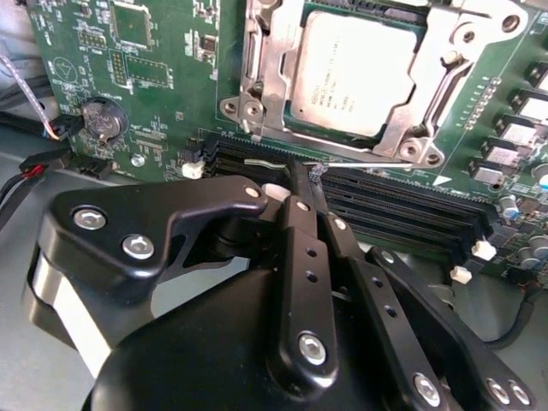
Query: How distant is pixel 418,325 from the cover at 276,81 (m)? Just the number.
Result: 0.101
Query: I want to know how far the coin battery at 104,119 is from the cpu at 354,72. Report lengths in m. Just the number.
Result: 0.125
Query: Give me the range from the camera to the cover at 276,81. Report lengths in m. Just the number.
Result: 0.136
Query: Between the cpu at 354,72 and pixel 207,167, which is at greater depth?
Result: pixel 207,167
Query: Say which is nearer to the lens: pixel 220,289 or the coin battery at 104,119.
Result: pixel 220,289
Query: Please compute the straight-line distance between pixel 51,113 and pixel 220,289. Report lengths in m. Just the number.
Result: 0.191
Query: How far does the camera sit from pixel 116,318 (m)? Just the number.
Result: 0.066
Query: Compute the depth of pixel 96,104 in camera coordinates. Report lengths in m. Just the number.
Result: 0.166
